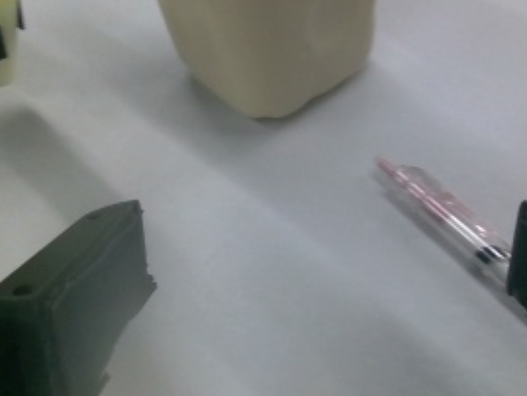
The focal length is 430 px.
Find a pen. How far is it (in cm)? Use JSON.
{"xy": [441, 210], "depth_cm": 15.5}
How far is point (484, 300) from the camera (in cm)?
14.2
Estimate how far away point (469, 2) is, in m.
0.245
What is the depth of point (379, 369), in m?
0.132
